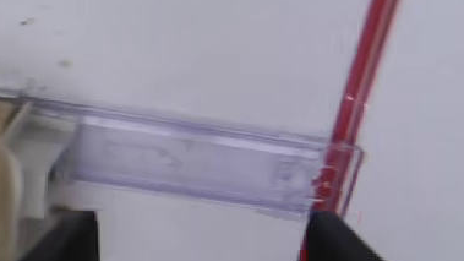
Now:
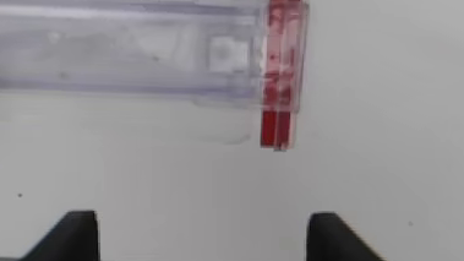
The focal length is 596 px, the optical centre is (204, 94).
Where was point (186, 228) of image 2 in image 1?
out of view
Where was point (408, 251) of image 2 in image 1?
out of view
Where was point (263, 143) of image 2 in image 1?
out of view
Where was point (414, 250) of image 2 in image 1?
out of view
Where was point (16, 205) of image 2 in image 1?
out of view
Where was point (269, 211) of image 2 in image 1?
out of view
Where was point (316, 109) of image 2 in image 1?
out of view
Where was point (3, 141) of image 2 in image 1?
out of view
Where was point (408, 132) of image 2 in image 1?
out of view
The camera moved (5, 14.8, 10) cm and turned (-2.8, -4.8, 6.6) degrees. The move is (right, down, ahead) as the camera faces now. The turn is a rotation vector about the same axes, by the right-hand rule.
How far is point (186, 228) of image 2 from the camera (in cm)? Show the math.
In image 1: out of view, so can't triangulate
Depth by eye ≈ 23.2 cm
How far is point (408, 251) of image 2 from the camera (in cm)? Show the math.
In image 1: out of view, so can't triangulate
Depth by eye ≈ 23.2 cm
